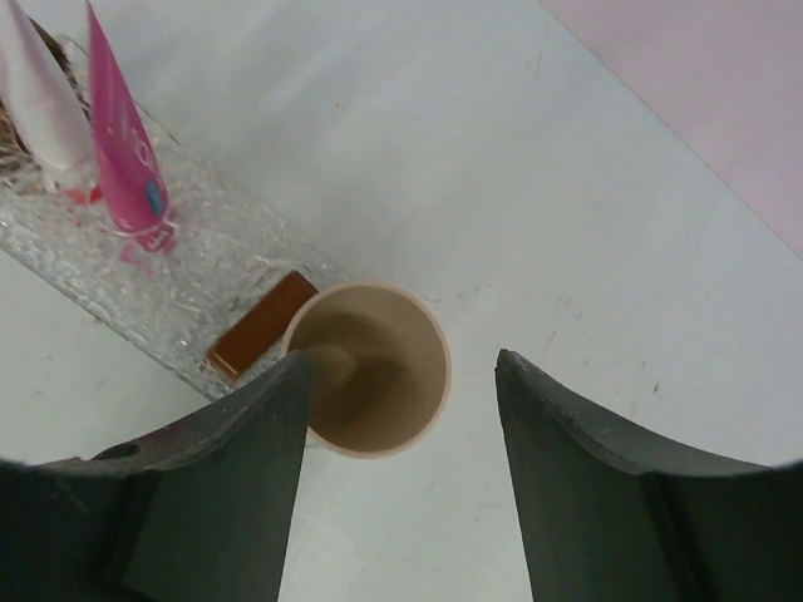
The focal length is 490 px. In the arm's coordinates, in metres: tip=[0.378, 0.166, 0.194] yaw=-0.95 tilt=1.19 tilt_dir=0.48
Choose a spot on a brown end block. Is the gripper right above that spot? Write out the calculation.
Brown end block: at (235, 351)
Where the gripper would land: (313, 403)
Offset right in the image: about -0.049 m
Offset up in the image: about 0.016 m
Image right, in the arm's axes = (cos(yaw), sin(yaw)) = (cos(-0.95), sin(-0.95)) = (0.582, -0.813)
Image up, in the arm's axes = (-sin(yaw), cos(yaw)) = (0.813, 0.582)
Move = offset right * image right + offset up * image up = -0.049 * (0.582, -0.813) + 0.016 * (0.813, 0.582) = (-0.016, 0.049) m
Goal = tip + move = (0.378, 0.166) + (-0.016, 0.049) = (0.362, 0.215) m
Length of the move = sqrt((-0.016)^2 + 0.049^2) = 0.052 m
Lined up (within 0.02 m)? 0.052 >= 0.02, so no
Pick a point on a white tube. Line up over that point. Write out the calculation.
White tube: at (45, 112)
Where the gripper would land: (313, 403)
Offset right in the image: about -0.132 m
Offset up in the image: about 0.106 m
Image right, in the arm's axes = (cos(yaw), sin(yaw)) = (cos(-0.95), sin(-0.95)) = (0.582, -0.813)
Image up, in the arm's axes = (-sin(yaw), cos(yaw)) = (0.813, 0.582)
Move = offset right * image right + offset up * image up = -0.132 * (0.582, -0.813) + 0.106 * (0.813, 0.582) = (0.009, 0.169) m
Goal = tip + move = (0.378, 0.166) + (0.009, 0.169) = (0.387, 0.335) m
Length of the move = sqrt(0.009^2 + 0.169^2) = 0.169 m
Lined up already (within 0.02 m)? 0.169 >= 0.02, so no
